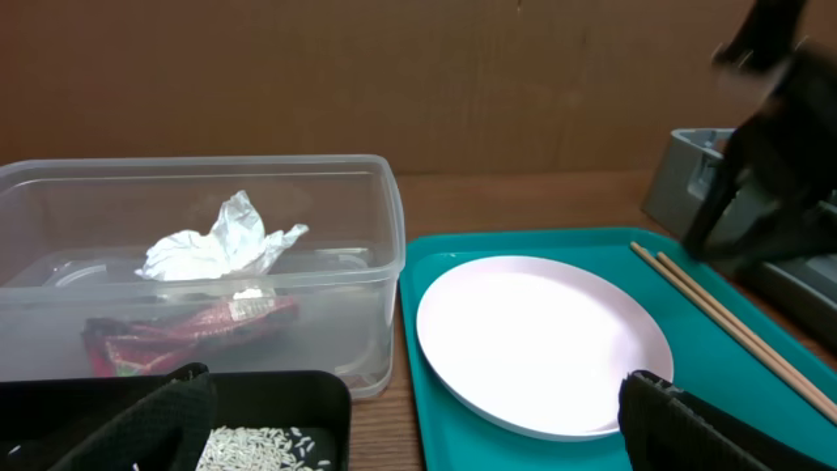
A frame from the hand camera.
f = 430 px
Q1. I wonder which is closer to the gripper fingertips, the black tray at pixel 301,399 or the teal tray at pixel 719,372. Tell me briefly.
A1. It's the black tray.

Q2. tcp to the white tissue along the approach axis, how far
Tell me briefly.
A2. Something like 22.7 cm.

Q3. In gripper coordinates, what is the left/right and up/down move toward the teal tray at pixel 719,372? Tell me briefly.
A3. Shift 22.9 cm right and 16.2 cm down.

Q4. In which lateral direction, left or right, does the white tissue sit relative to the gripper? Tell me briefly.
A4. The answer is left.

